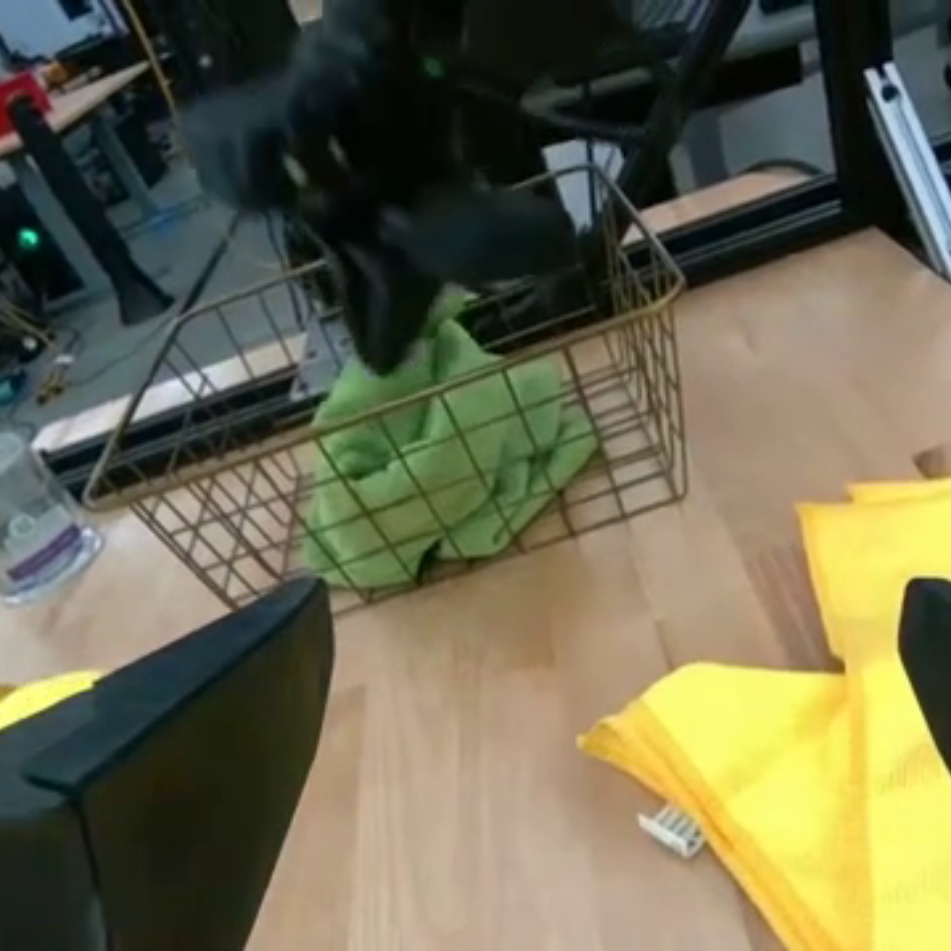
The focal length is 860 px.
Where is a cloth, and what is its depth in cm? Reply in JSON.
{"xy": [437, 474], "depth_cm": 41.6}
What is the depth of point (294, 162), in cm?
32.5
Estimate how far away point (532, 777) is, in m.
0.346
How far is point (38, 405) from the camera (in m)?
3.445
